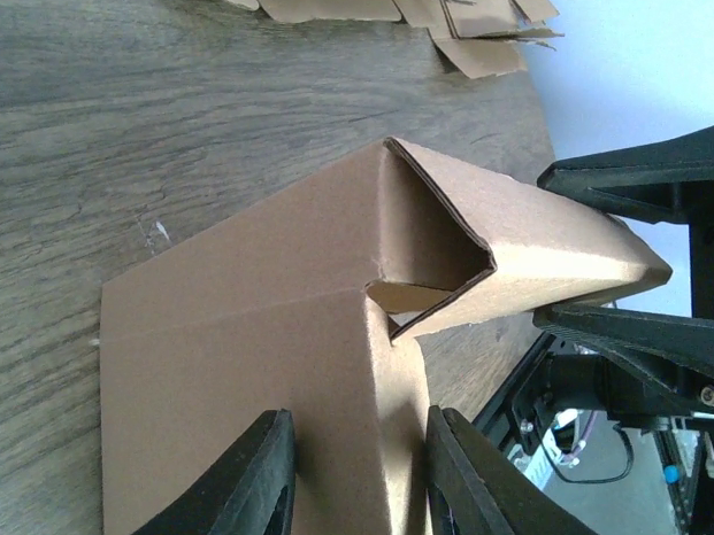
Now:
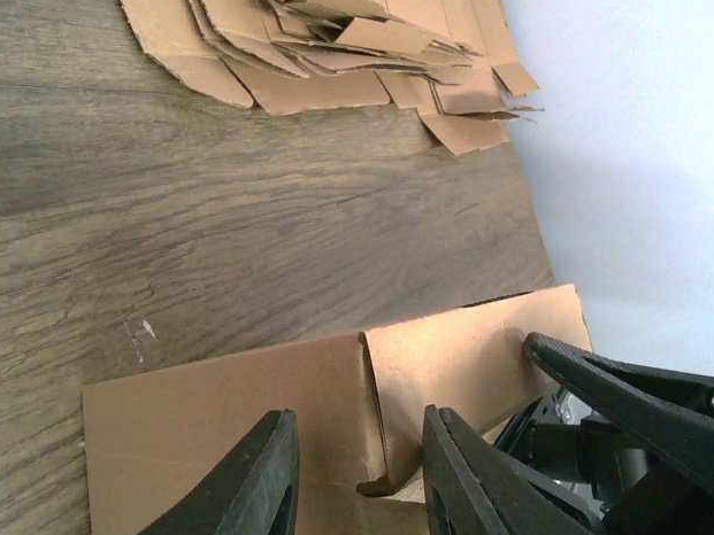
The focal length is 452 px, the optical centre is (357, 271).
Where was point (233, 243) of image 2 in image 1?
[244, 153]
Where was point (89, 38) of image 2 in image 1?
out of view
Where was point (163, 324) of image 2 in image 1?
[177, 227]
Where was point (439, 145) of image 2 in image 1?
[453, 70]
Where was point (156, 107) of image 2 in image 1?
[160, 8]
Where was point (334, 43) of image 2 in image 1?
out of view
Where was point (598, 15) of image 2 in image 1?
out of view
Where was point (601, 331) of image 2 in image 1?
hidden
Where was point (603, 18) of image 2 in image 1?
out of view
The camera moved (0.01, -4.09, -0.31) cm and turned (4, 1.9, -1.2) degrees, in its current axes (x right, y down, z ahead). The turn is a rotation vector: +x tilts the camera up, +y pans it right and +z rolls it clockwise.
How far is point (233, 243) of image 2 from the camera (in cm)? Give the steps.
Match in image 1: (244, 153)
Lens distortion: small
Without the rotation = (244, 153) rotated by (-4, -1.9, 1.2) degrees = (232, 183)
Parallax in y = 183 - 243 = -60 px
Pixels from centre = 183 - 271 = -88 px
Depth = (focal length * move down - pixels from centre * move ahead) / parallax = (452 * (-4.09) - (-88) * (-0.31)) / (-60) = (-1848.68 - 27.28) / (-60) = -1875.96 / (-60) = 31.3 cm
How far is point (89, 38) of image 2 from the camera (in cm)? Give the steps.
Match in image 1: out of view, so can't triangulate
Estimated depth ≈ 26.2 cm
